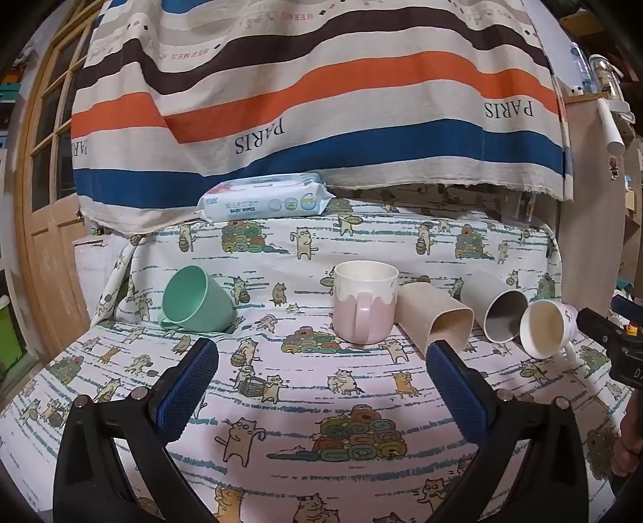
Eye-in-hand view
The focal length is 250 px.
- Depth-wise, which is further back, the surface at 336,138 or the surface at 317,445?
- the surface at 336,138
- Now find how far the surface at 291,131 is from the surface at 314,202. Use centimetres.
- about 15.3 centimeters
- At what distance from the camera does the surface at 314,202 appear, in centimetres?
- about 36.1 centimeters
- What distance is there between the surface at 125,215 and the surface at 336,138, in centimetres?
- about 38.8 centimeters
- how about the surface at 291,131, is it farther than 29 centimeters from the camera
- yes
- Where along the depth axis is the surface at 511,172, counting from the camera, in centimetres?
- about 34.7 centimeters
